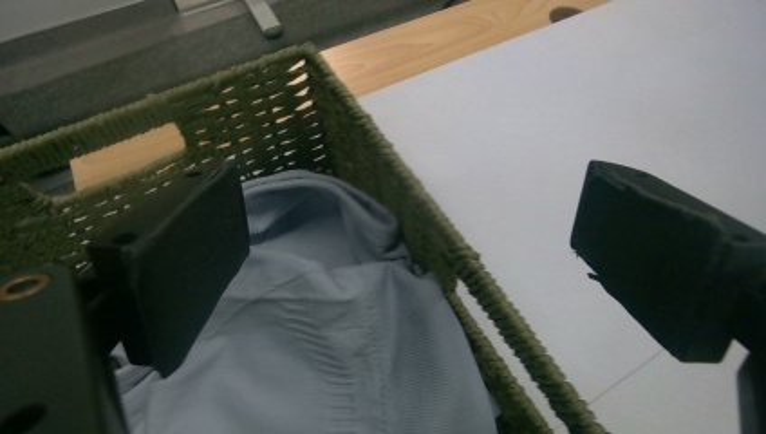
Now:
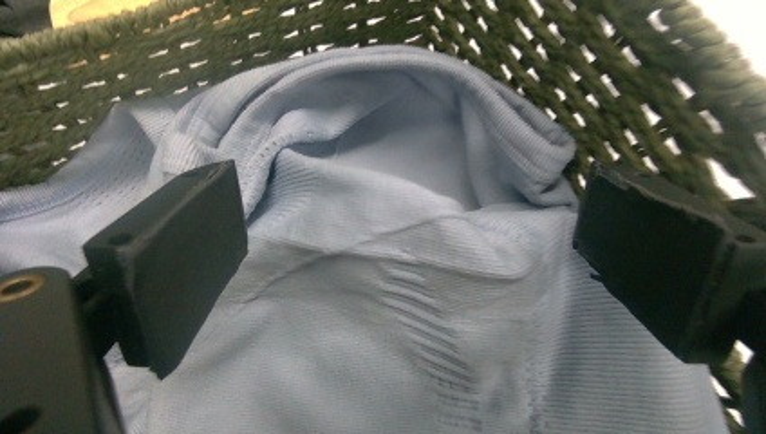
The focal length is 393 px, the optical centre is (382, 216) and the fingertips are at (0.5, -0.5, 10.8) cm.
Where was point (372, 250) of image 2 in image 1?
[274, 295]
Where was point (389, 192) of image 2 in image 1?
[282, 261]
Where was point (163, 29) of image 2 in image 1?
[153, 178]
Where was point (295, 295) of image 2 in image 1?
[237, 330]
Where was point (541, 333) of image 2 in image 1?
[378, 333]
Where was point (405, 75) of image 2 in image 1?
[304, 188]
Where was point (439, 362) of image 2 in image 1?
[324, 360]
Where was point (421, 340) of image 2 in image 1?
[311, 347]
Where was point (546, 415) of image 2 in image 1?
[389, 385]
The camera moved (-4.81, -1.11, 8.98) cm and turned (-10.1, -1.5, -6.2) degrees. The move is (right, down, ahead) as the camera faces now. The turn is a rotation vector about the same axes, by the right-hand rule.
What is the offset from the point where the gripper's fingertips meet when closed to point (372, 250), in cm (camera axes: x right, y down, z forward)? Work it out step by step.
Match in image 1: (274, 295)
Lens distortion: small
With the camera's turn undone = (274, 295) rotated by (10.1, 1.5, 6.2) degrees = (283, 213)
Shift in x = 283 - 372 = -89 px
Pixels from centre = 283 - 382 = -99 px
Depth = (focal length * move right - pixels from centre * move ahead) / shift = (393 * (-4.81) - (-99) * 8.98) / (-89) = (-1890.33 - (-889.02)) / (-89) = -1001.31 / (-89) = 11.3 cm
Right of the camera = (x - centre x) * depth / focal length = (372 - 382) * 11.3 / 393 = -0.3 cm
Down from the camera = (y - centre y) * depth / focal length = (250 - 216) * 11.3 / 393 = 1.0 cm
Offset = (right, down, depth) - fingertips = (-0.3, 1.0, 11.3) - (0.5, -0.5, 10.8) = (-0.8, 1.5, 0.5) cm
Between the fingers? maybe
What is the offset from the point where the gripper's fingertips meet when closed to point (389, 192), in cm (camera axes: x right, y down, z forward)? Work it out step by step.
Match in image 1: (282, 261)
Lens distortion: small
With the camera's turn undone = (282, 261) rotated by (10.1, 1.5, 6.2) degrees = (293, 181)
Shift in x = 293 - 389 = -96 px
Pixels from centre = 293 - 382 = -89 px
Depth = (focal length * move right - pixels from centre * move ahead) / shift = (393 * (-4.81) - (-89) * 8.98) / (-96) = (-1890.33 - (-799.22)) / (-96) = -1091.11 / (-96) = 11.4 cm
Right of the camera = (x - centre x) * depth / focal length = (389 - 382) * 11.4 / 393 = 0.2 cm
Down from the camera = (y - centre y) * depth / focal length = (192 - 216) * 11.4 / 393 = -0.7 cm
Offset = (right, down, depth) - fingertips = (0.2, -0.7, 11.4) - (0.5, -0.5, 10.8) = (-0.3, -0.2, 0.6) cm
Between the fingers? maybe
